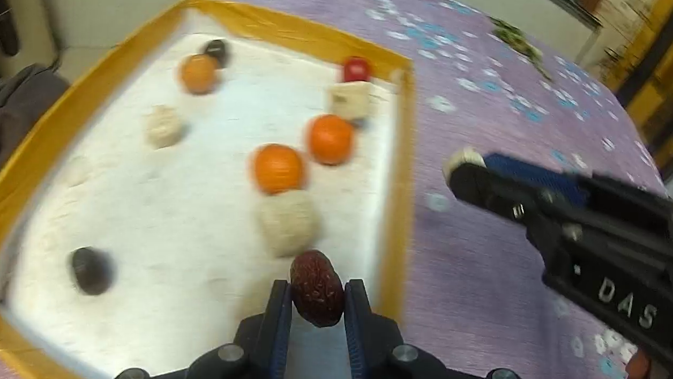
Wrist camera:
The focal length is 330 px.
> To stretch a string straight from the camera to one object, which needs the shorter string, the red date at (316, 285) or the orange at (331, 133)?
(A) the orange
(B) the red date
(B)
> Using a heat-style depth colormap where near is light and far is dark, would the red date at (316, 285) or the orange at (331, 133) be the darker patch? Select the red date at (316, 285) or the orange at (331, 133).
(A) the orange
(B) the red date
(A)
